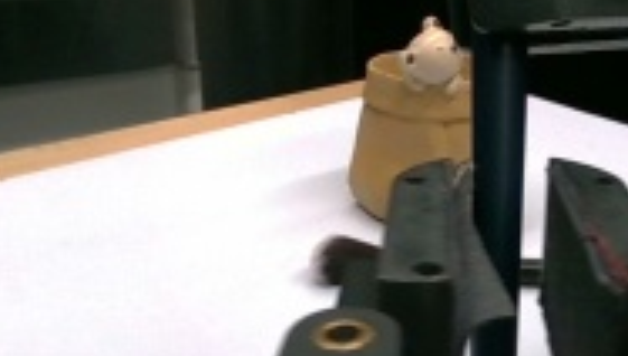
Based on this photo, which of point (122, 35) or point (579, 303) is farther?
point (122, 35)

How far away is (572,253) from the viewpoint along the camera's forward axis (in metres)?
0.080

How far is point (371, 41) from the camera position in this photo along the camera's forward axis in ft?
5.199

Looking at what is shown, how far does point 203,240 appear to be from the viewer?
1.213 feet

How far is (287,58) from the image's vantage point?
85.64 inches

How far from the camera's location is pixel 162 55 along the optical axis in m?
1.879

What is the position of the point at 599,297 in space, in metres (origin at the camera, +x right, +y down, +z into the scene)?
(0.029, 0.012, 0.072)

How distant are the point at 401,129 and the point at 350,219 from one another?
60mm

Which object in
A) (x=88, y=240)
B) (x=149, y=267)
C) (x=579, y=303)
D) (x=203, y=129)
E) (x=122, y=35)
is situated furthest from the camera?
(x=122, y=35)

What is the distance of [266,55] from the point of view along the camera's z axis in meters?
2.131

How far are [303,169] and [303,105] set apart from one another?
0.190 metres

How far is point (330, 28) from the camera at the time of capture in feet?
7.304

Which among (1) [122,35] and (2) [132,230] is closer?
(2) [132,230]

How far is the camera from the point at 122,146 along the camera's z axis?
0.544 meters

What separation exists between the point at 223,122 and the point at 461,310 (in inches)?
20.77

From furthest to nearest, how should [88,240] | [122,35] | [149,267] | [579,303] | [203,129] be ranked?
[122,35] → [203,129] → [88,240] → [149,267] → [579,303]

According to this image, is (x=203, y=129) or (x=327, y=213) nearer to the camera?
(x=327, y=213)

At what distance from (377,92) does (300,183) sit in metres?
0.094

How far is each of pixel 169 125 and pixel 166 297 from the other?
0.930 feet

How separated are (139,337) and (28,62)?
1.558 metres

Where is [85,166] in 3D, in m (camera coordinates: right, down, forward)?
(-0.134, -0.007, 0.462)

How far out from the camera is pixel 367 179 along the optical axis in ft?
1.229

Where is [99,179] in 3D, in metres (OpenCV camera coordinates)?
(-0.121, 0.001, 0.444)
